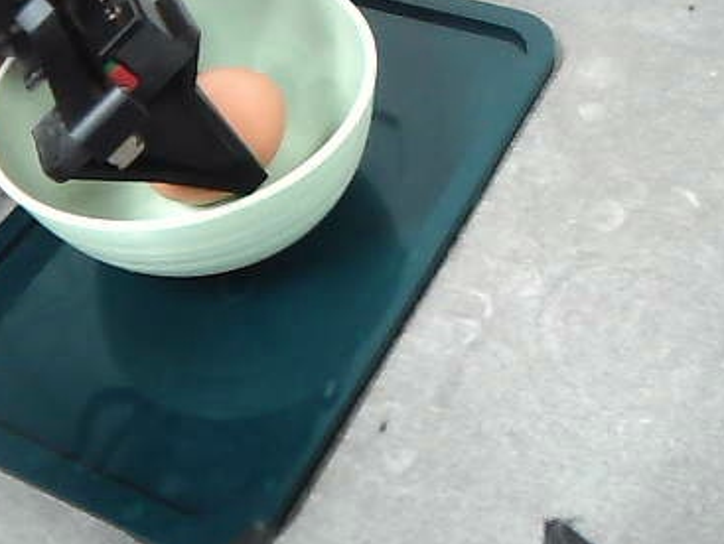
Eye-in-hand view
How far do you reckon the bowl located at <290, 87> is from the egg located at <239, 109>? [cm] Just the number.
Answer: 3.2
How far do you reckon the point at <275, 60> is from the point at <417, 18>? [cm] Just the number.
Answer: 8.9
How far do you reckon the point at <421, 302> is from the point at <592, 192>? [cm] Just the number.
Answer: 8.1
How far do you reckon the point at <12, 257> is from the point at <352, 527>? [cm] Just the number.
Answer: 17.4
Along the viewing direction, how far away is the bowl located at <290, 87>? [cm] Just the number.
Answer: 34.8
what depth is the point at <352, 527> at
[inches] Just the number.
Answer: 10.5
